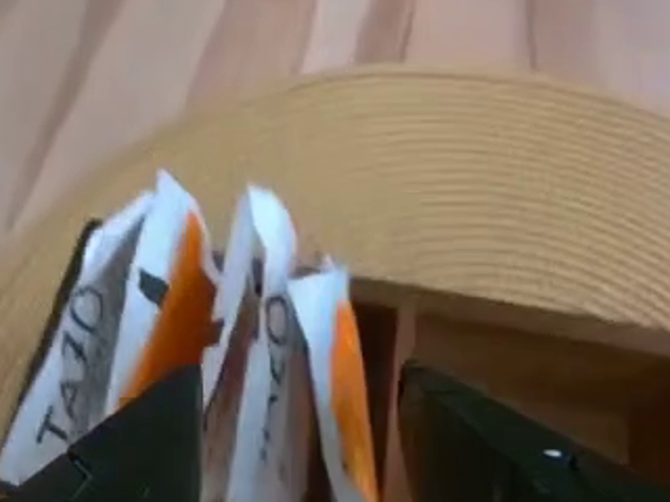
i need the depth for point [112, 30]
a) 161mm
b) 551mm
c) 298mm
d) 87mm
c)
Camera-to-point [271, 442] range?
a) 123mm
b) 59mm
a)
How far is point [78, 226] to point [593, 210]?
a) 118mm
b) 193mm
b)
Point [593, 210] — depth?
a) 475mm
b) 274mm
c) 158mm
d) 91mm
b)
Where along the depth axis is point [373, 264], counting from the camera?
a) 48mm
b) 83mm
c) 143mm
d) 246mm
d)
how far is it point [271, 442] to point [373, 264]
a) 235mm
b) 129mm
b)
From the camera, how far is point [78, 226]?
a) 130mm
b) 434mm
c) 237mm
c)
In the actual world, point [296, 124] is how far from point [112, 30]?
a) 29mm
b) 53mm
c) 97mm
c)
